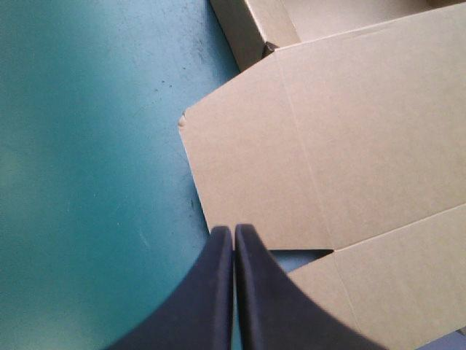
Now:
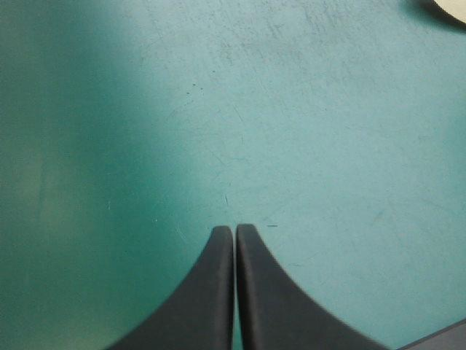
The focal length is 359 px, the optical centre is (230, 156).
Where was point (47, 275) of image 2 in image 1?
[1, 280]
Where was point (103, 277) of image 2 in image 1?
[61, 282]
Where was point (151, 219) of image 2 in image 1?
[113, 222]
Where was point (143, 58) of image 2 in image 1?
[110, 50]
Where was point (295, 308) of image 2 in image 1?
on the gripper
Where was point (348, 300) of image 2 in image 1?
hidden
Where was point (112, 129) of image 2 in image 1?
[74, 125]
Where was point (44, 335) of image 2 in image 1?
out of view
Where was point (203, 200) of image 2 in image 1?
[168, 204]
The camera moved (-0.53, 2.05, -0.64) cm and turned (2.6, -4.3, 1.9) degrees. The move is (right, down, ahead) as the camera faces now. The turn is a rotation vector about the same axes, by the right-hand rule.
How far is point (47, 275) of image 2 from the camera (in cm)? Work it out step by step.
Same point in image 1: (1, 280)
Lens distortion: small
With the camera's turn undone = (1, 280) rotated by (-2.6, 4.3, -1.9) degrees = (38, 300)
Shift in y = 300 − 275 = 25 px
Pixels from centre = 300 − 156 = 144 px
Depth = (focal length × move down − pixels from centre × move ahead) ÷ shift = (359 × 2.05 − 144 × (-0.64)) ÷ 25 = (735.95 − (-92.16)) ÷ 25 = 828.11 ÷ 25 = 33.1 cm
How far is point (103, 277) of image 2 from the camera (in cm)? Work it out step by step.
Same point in image 1: (61, 282)
Lens distortion: small
With the camera's turn undone = (61, 282) rotated by (-2.6, 4.3, -1.9) degrees = (95, 301)
Shift in y = 301 − 277 = 24 px
Pixels from centre = 301 − 156 = 145 px
Depth = (focal length × move down − pixels from centre × move ahead) ÷ shift = (359 × 2.05 − 145 × (-0.64)) ÷ 24 = (735.95 − (-92.8)) ÷ 24 = 828.75 ÷ 24 = 34.5 cm
